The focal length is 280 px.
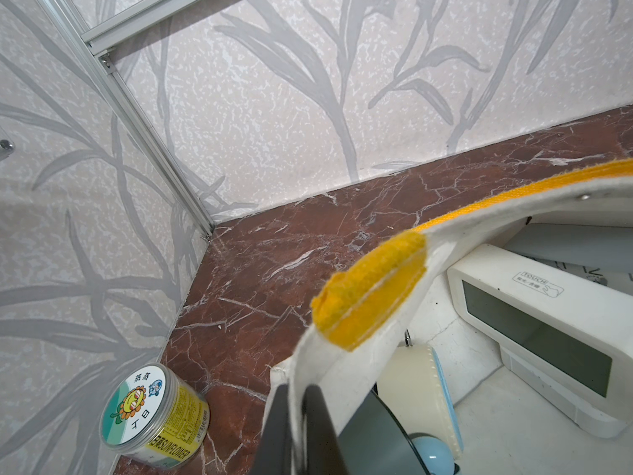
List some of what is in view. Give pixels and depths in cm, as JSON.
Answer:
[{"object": "jar", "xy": [155, 418], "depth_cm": 27.5}]

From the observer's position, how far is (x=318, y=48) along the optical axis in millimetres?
502

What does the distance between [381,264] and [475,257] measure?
0.23 m

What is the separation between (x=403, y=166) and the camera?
0.62m

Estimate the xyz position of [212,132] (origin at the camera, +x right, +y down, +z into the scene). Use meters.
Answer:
(-0.220, -0.207, 0.586)

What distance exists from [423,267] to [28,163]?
1.729 ft

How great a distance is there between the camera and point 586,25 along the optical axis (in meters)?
0.49

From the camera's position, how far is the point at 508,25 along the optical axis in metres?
0.49

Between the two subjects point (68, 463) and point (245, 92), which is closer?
point (68, 463)

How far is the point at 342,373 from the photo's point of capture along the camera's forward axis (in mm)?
101

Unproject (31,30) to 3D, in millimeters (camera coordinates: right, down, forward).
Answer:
(-434, -295, 407)

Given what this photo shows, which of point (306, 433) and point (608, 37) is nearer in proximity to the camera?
point (306, 433)

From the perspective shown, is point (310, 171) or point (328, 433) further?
point (310, 171)

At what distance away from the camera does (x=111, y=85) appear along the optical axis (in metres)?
0.50

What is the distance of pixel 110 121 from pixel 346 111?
1.482 ft

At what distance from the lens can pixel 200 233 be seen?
0.71 metres

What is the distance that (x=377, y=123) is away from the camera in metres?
0.58

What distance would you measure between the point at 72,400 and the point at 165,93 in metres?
0.50
